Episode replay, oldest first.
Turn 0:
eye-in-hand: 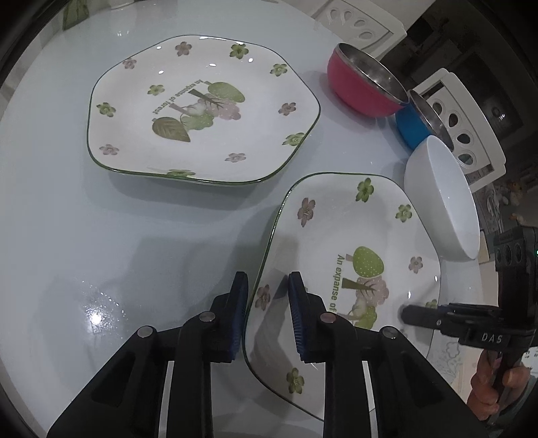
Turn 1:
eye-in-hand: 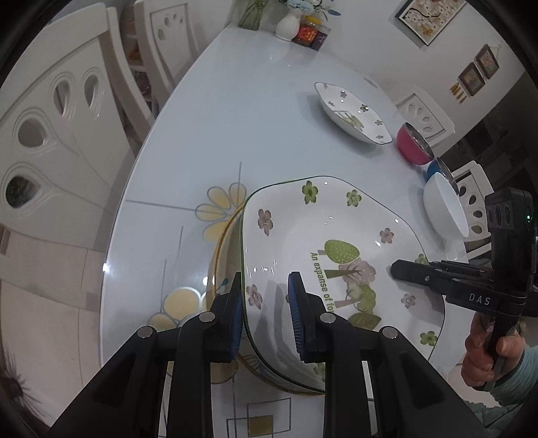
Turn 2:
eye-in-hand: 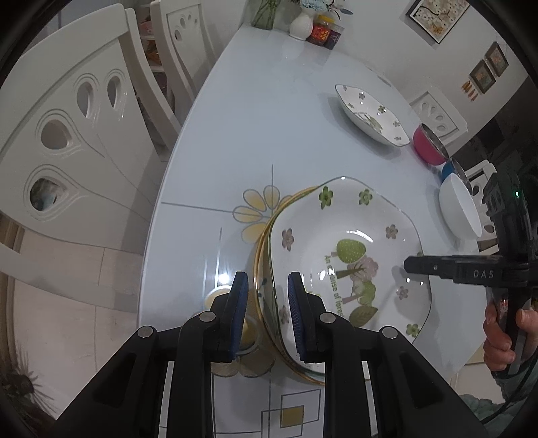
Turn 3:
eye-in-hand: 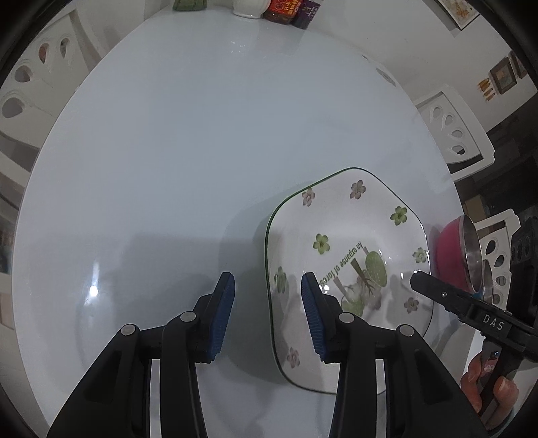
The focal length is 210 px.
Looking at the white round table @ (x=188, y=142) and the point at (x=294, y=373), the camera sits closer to the point at (x=294, y=373).
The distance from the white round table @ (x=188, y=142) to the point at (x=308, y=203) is 11.8 cm.
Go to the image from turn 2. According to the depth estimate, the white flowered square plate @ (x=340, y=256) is 18.9 cm from the camera.
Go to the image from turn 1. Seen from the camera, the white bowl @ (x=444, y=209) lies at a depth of 28.2 cm.
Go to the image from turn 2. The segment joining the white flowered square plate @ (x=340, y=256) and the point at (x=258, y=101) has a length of 26.5 cm.
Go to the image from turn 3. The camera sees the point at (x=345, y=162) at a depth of 21.8 cm.
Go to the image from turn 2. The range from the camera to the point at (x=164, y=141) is 37.0 cm.
